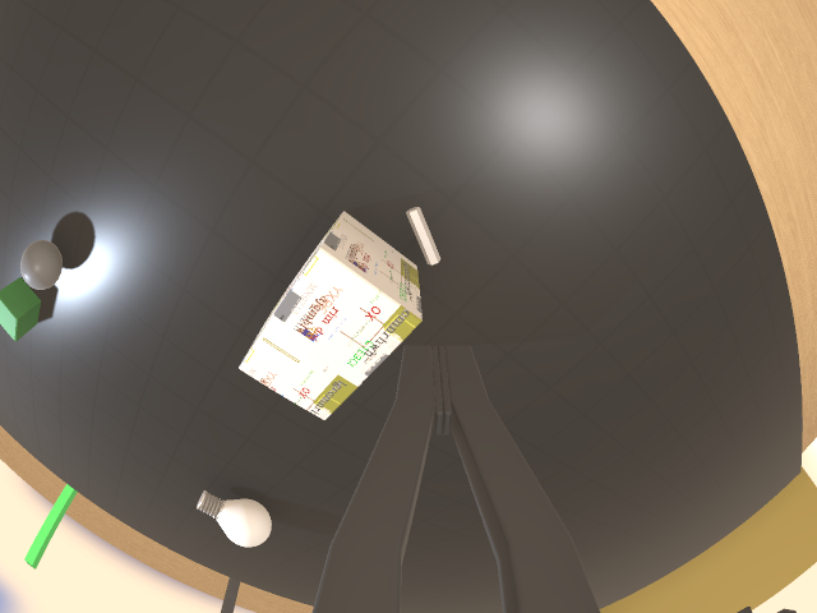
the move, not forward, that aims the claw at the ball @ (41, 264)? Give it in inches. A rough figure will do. 12 inches to the left, 1 inch up.
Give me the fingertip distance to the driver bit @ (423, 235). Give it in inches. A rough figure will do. About 4 inches.
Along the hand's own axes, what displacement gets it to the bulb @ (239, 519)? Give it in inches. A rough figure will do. 8 inches to the left, 11 inches down, 3 inches forward.
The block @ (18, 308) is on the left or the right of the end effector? Left.
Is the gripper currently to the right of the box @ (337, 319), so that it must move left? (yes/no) Yes.
